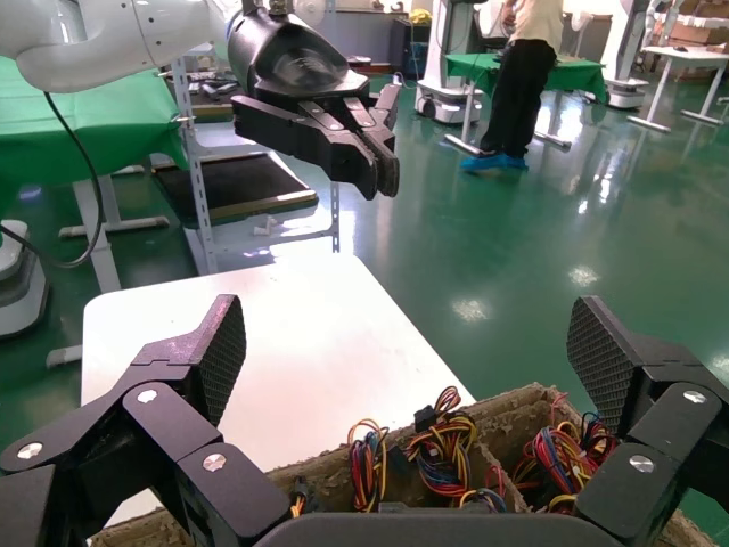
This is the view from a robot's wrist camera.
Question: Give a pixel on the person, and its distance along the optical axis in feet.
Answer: [519, 81], 10.3 feet

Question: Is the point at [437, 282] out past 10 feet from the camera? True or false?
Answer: false

